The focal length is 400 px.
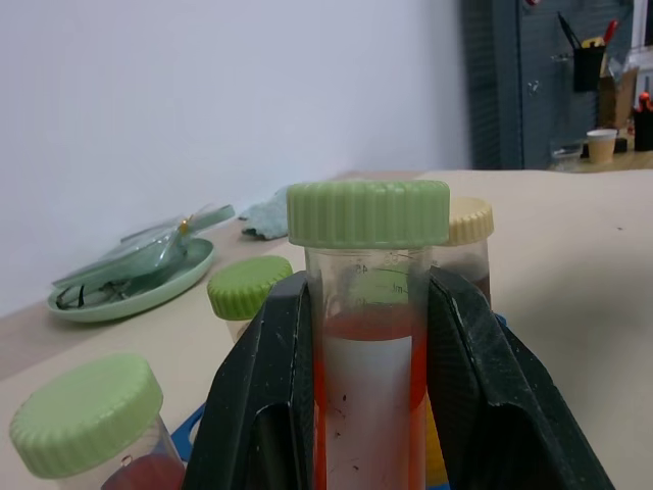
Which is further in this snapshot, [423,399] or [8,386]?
[8,386]

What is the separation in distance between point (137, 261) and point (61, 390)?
359 millimetres

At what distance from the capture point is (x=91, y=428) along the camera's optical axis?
0.098m

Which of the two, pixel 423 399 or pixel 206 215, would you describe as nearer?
pixel 423 399

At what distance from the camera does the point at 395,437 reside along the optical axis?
3.26 inches

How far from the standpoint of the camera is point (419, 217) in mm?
71

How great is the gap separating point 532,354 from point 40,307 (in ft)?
1.988

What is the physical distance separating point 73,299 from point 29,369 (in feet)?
0.353

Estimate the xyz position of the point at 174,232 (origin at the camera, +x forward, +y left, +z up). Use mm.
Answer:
(480, 184, 16)

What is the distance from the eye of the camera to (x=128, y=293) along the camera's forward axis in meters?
0.457

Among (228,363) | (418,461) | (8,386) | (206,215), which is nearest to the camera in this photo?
(228,363)

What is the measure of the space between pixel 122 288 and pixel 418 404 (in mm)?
450

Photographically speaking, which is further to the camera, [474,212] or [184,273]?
[184,273]

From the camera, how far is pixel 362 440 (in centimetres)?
8.2

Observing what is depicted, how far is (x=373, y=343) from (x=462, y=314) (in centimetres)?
1.8

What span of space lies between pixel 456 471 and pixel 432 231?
42mm

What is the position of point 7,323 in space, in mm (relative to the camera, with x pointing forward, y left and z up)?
(483, 393, -95)

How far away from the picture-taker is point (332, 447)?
3.34 inches

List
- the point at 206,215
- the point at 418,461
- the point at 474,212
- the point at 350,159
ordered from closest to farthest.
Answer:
1. the point at 418,461
2. the point at 474,212
3. the point at 206,215
4. the point at 350,159

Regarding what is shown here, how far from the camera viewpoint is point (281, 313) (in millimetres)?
77

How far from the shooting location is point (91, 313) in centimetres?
41.6

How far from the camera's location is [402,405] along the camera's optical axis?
0.082 metres

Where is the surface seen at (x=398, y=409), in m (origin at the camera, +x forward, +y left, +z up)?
(0.082, -0.014, -0.034)
